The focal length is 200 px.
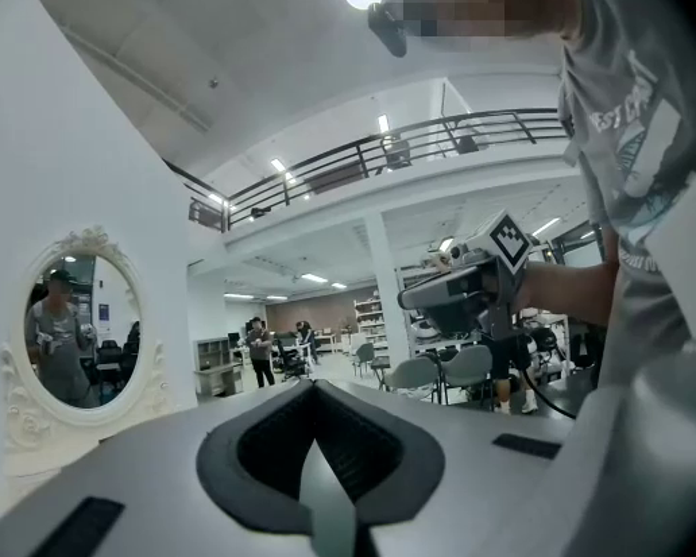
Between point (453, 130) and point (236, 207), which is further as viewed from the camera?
point (236, 207)

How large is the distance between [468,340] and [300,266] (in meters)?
3.45

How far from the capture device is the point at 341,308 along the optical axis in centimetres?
533.4

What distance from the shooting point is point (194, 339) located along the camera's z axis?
3.02 metres

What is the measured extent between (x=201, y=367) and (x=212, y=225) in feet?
8.56

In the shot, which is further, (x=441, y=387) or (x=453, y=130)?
(x=453, y=130)

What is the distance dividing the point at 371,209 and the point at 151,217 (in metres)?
2.25

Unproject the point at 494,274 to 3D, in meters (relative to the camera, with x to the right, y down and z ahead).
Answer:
(0.202, -0.006, 0.259)

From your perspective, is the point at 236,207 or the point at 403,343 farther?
the point at 236,207

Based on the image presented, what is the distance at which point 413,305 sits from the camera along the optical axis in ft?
0.88

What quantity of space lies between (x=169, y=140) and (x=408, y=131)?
191.33 inches

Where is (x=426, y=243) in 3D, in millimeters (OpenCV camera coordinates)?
(1659, -729, 4208)

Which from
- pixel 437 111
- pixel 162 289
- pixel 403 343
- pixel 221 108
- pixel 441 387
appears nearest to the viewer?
pixel 162 289

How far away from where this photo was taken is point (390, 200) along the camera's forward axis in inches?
98.09

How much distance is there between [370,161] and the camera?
274.7 centimetres

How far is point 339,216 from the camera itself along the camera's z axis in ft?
8.50

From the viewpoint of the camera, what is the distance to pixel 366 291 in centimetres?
535.5

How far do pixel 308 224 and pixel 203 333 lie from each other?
2.90 m

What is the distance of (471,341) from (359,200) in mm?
2239

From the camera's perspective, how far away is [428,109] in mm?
3830

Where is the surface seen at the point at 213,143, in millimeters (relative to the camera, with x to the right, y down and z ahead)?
(-2791, -2983, 3343)

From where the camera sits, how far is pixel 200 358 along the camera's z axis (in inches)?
117.94

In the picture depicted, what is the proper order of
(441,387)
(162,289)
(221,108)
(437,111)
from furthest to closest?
(437,111) > (221,108) > (441,387) > (162,289)
